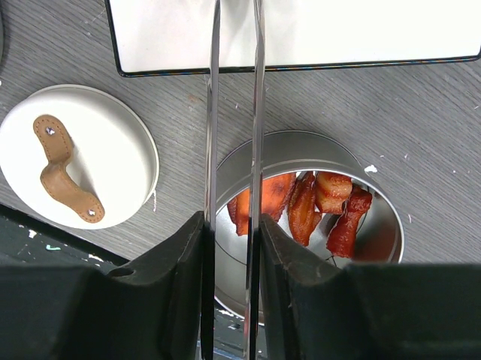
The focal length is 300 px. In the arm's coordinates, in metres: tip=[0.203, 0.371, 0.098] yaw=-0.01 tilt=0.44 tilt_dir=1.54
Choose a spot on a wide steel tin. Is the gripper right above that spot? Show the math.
Wide steel tin: at (380, 217)
Spot straight below the gripper: (232, 196)
Gap right in the image ≈ 0.113 m
Gap up in the image ≈ -0.040 m
Image right, in the arm's axes = (cos(yaw), sin(yaw)) = (cos(-0.01), sin(-0.01)) = (1.000, -0.010)
Image up, in the arm's axes = (-sin(yaw), cos(yaw)) = (0.010, 1.000)
Move = gap right × image right + gap up × image up = 0.113 × (1.000, -0.010) + (-0.040) × (0.010, 1.000) = (0.113, -0.041) m
Target = tip + move = (0.203, 0.371) + (0.113, -0.041) = (0.316, 0.330) m
Length of the move = √(0.113² + (-0.041)²) = 0.120 m
Lined up (within 0.02 m)? 0.120 ≥ 0.02, so no
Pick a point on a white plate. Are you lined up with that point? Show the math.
White plate: at (301, 30)
Spot straight below the gripper: (232, 196)
Gap right in the image ≈ 0.041 m
Gap up in the image ≈ 0.088 m
Image right, in the arm's axes = (cos(yaw), sin(yaw)) = (cos(-0.01), sin(-0.01)) = (1.000, -0.010)
Image up, in the arm's axes = (-sin(yaw), cos(yaw)) = (0.010, 1.000)
Move = gap right × image right + gap up × image up = 0.041 × (1.000, -0.010) + 0.088 × (0.010, 1.000) = (0.042, 0.088) m
Target = tip + move = (0.203, 0.371) + (0.042, 0.088) = (0.245, 0.459) m
Length of the move = √(0.042² + 0.088²) = 0.098 m
Lined up (within 0.02 m)? 0.098 ≥ 0.02, so no
